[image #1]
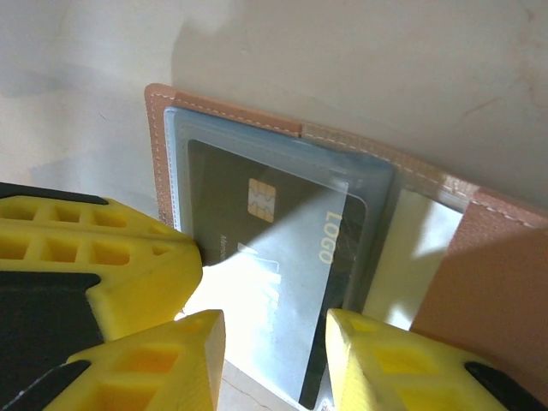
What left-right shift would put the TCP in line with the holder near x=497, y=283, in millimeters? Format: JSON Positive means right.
{"right_mm": 44}
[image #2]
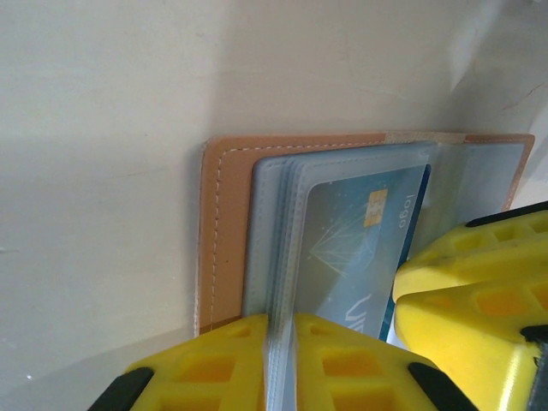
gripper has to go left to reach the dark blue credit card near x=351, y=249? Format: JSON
{"answer": false}
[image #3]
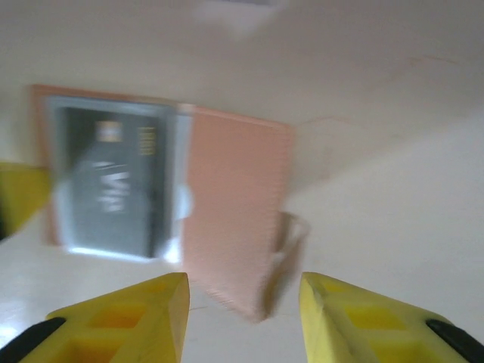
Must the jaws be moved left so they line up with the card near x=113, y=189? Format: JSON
{"answer": true}
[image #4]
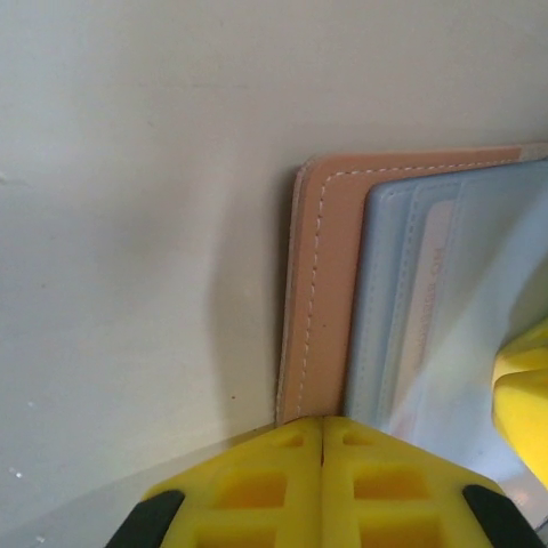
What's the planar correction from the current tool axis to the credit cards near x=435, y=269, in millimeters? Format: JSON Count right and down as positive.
{"right_mm": 22, "down_mm": -34}
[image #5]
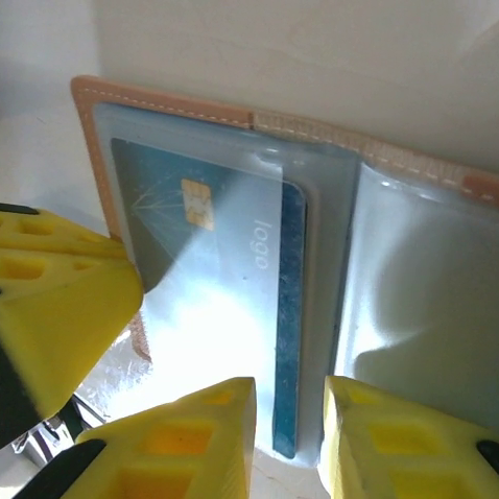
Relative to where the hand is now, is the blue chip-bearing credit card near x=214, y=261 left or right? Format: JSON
{"answer": "left"}
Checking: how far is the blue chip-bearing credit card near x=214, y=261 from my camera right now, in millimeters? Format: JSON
{"answer_mm": 98}
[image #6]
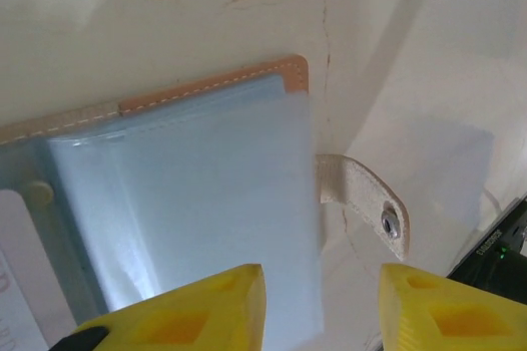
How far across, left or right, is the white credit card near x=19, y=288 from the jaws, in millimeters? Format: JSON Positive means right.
{"right_mm": -62}
